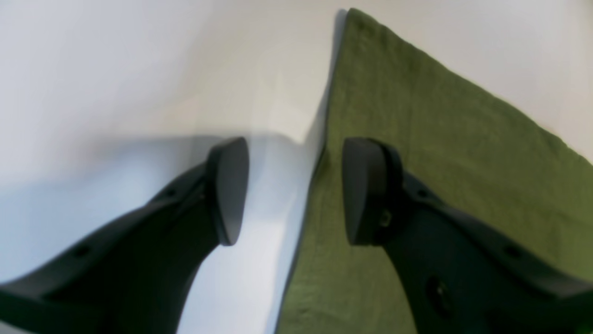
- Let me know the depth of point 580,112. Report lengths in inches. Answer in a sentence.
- The camera is separated from point 580,112 by 8.6 in.
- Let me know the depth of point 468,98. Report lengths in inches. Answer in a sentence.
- The camera is separated from point 468,98 by 6.7 in.
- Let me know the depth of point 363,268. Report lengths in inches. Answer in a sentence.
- The camera is separated from point 363,268 by 5.2 in.
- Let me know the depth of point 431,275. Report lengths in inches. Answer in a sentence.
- The camera is separated from point 431,275 by 2.8 in.
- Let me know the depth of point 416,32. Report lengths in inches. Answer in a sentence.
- The camera is separated from point 416,32 by 6.3 in.
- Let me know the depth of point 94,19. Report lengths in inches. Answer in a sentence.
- The camera is separated from point 94,19 by 4.0 in.
